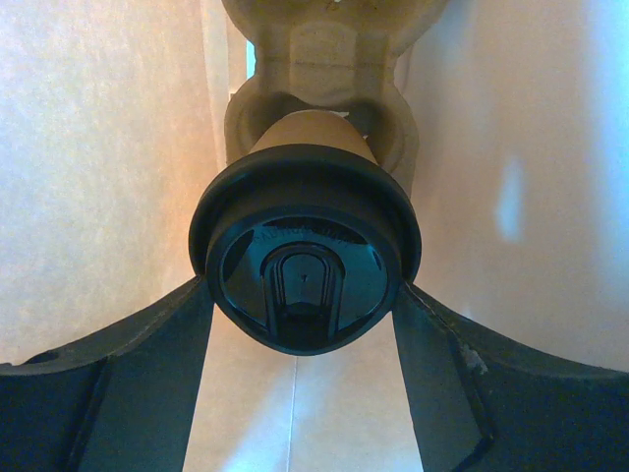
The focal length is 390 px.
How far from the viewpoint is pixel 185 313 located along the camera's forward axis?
0.12m

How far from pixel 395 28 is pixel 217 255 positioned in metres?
0.14

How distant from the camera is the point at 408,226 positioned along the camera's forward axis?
0.438 ft

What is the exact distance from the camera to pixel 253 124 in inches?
8.57

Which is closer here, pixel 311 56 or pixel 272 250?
pixel 272 250

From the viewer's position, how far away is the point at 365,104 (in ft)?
0.69

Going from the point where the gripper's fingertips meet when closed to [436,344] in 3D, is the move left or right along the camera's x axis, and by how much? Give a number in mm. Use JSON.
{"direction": "right", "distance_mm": 34}

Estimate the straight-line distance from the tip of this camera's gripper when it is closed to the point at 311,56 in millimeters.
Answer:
119

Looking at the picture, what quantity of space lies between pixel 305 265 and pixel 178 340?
4.7 centimetres

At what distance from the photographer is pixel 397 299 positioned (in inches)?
5.50

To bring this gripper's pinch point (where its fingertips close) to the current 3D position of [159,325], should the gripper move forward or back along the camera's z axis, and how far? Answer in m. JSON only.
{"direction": "back", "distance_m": 0.051}

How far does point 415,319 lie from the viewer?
0.384 ft

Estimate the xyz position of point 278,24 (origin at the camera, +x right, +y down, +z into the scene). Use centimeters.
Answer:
(-1.4, -10.4, 18.5)

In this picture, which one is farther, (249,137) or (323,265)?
(249,137)

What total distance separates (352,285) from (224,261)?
4.6 cm

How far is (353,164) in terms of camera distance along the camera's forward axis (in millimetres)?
123

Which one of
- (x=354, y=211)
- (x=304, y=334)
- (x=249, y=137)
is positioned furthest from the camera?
(x=249, y=137)

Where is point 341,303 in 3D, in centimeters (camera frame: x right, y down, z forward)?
(1.3, 2.3, 14.0)

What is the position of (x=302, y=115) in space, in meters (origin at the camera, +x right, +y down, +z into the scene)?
(-0.002, -0.064, 0.199)

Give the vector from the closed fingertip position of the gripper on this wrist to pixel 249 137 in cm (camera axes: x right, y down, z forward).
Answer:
(-3.2, -7.7, 7.1)

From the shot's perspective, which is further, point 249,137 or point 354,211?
point 249,137

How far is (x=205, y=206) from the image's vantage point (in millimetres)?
131

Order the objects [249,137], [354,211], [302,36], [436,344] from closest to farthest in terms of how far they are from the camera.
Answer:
[436,344], [354,211], [302,36], [249,137]

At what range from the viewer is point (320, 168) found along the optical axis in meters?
0.12

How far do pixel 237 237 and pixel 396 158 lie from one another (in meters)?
0.13

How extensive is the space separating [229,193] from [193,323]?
4.4 centimetres

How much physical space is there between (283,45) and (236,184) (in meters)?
0.10
